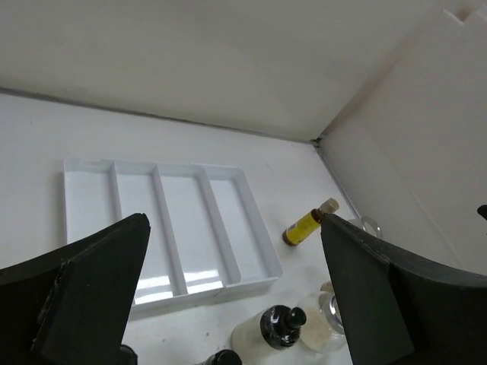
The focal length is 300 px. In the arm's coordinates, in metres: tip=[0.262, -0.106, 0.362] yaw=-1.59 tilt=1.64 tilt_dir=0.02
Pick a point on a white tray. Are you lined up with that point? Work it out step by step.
White tray: at (182, 220)
Spot straight below the gripper: below the image
Error right in the image ≈ 0.063 m
Error up in the image ≈ 0.254 m
Image right, in the arm's axes = (cos(yaw), sin(yaw)) = (cos(-1.59), sin(-1.59)) = (-0.019, -1.000)
Image up, in the arm's axes = (-sin(yaw), cos(yaw)) = (1.000, -0.019)
Move = error right × image right + error up × image up = 0.063 × (-0.019, -1.000) + 0.254 × (1.000, -0.019) = (0.253, -0.068) m
Goal = tip + move = (0.262, -0.106) + (0.253, -0.068) = (0.515, -0.174) m
Distance to move = √(0.253² + (-0.068)²) = 0.262 m
Lined up (within 0.02 m)? 0.262 ≥ 0.02, so no
